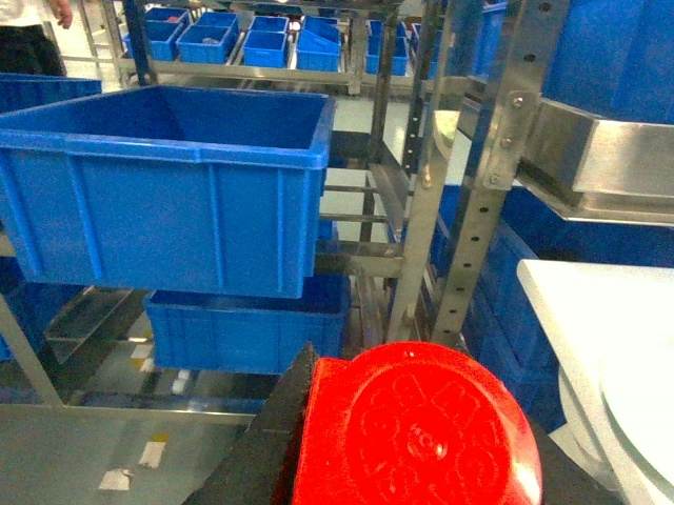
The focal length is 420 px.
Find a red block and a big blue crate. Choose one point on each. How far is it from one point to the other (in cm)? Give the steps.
Red block: pixel (416, 431), depth ≈ 6.3 cm
Big blue crate: pixel (174, 184), depth ≈ 40.2 cm
Gap in the image plane ≈ 20.1 cm
Depth gap = 40.2 - 6.3 = 33.9 cm
Straight-line distance = √(gap in the image plane² + depth gap²) = √(20.1² + 33.9²) = 39.4 cm
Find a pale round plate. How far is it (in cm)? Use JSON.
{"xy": [637, 400], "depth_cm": 35.3}
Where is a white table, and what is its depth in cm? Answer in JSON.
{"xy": [600, 317], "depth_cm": 44.3}
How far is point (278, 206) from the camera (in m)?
0.414
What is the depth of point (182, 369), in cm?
93.4
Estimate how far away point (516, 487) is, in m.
0.062
